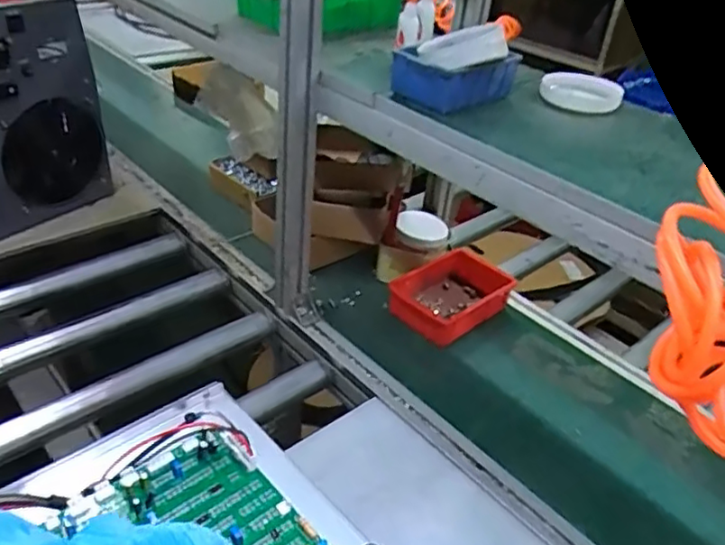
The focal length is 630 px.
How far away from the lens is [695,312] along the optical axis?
1.253 ft

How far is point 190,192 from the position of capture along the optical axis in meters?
1.278

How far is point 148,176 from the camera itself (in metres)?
1.305

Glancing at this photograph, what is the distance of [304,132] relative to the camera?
86.8 cm

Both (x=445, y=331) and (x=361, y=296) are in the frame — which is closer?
(x=445, y=331)

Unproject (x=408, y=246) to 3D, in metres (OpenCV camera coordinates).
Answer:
(0.078, -0.044, 1.077)

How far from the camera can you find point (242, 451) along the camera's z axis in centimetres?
46.4

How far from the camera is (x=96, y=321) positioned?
99.1 centimetres

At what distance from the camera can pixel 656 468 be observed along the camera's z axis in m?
0.845

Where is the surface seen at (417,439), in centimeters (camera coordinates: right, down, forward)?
(6.9, 21.1, 79.1)

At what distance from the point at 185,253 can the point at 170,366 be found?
10.98 inches

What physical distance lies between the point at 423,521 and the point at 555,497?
0.215m

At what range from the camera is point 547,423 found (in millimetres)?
854

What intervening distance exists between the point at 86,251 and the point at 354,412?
2.030 feet

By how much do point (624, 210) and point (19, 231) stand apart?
984 millimetres

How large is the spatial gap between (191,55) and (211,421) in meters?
1.553

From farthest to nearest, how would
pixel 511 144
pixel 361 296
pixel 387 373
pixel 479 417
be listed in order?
pixel 361 296, pixel 387 373, pixel 479 417, pixel 511 144

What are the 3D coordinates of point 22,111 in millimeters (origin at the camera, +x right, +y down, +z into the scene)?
(-569, -269, 1051)

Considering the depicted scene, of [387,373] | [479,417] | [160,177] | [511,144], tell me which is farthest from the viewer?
[160,177]

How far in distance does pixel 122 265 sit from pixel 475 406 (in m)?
0.668

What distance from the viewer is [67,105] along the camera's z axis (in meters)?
1.093

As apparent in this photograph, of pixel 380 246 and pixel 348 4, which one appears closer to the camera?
pixel 348 4

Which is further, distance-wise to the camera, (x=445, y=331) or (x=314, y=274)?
(x=314, y=274)
